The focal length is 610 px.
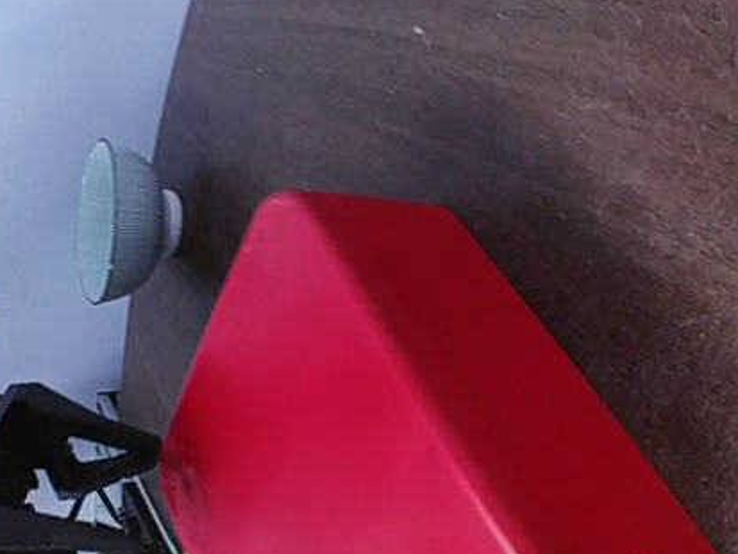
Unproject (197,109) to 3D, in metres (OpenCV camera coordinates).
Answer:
(-0.119, -0.114, 0.396)

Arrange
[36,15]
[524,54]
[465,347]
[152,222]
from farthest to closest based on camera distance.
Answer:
1. [36,15]
2. [152,222]
3. [524,54]
4. [465,347]

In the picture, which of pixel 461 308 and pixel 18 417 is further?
pixel 18 417

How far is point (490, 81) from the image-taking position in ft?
0.66

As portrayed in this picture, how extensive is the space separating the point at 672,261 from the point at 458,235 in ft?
0.24

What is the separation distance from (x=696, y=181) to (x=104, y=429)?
27.4cm

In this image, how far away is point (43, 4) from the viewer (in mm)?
400

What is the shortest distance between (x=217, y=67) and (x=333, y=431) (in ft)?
0.96

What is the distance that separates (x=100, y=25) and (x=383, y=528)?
0.45 meters

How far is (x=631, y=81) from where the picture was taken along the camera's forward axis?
0.524 ft

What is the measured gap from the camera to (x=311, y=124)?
28.7cm

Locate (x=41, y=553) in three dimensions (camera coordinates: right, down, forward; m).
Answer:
(-0.145, 0.119, 0.220)

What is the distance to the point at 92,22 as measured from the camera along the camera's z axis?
0.43m

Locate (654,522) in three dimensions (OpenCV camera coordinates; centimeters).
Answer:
(7.3, 6.4, 13.5)

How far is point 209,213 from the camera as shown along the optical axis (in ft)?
1.22

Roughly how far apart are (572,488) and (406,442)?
42 millimetres

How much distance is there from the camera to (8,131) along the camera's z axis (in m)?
0.43

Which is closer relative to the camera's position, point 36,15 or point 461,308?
point 461,308

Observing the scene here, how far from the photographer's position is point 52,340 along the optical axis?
0.54 metres

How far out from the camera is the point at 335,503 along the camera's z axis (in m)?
0.16

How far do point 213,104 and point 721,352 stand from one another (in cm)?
33.3

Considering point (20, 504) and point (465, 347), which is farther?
point (20, 504)

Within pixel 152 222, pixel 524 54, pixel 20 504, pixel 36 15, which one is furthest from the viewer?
pixel 36 15
